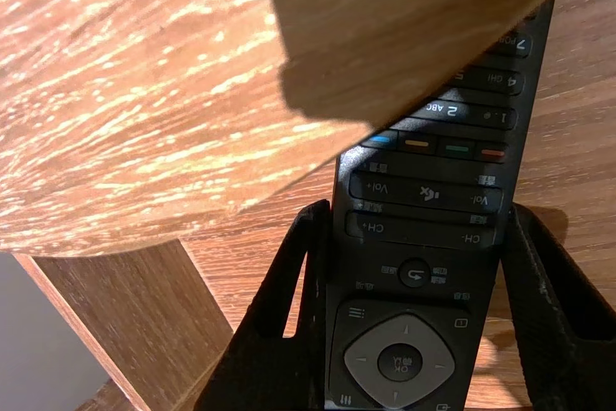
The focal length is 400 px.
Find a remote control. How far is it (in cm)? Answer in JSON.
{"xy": [425, 179], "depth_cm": 9.4}
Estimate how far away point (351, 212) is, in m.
0.097
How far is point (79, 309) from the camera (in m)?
0.185
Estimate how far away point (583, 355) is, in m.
0.065
